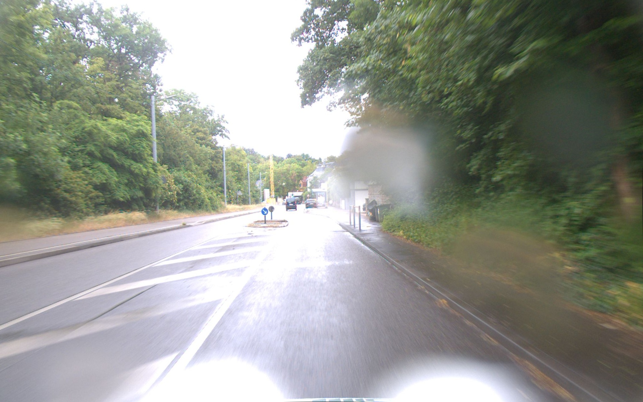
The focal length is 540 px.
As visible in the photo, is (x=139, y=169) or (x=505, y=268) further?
(x=139, y=169)

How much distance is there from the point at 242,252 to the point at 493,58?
9606mm

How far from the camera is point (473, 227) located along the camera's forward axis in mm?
12958

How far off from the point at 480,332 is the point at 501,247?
396 centimetres

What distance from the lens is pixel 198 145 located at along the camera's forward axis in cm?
7423

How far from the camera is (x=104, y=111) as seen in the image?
46142 mm

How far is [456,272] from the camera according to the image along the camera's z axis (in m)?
10.3

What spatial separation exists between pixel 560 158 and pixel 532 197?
127 centimetres

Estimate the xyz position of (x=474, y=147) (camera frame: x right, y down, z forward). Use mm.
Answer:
(4085, -1320, 14966)

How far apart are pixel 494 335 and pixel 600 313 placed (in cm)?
136

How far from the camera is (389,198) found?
33.0 m

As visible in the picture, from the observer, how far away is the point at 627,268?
6.13m

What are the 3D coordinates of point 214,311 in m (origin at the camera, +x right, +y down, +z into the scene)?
(-1.53, 1.47, 7.37)

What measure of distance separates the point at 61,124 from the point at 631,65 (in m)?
30.2

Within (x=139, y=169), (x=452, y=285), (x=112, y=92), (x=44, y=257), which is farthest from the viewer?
(x=112, y=92)

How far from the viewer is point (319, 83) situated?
3021cm

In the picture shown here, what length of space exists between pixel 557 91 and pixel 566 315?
3.82m

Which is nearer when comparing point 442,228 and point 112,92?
point 442,228

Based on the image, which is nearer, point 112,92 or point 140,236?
point 140,236

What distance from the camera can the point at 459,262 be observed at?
454 inches

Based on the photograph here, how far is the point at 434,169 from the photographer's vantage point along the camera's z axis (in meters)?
18.5

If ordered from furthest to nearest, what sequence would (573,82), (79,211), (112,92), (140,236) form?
1. (112,92)
2. (79,211)
3. (140,236)
4. (573,82)

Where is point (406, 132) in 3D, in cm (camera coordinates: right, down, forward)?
(255, -198, 1727)
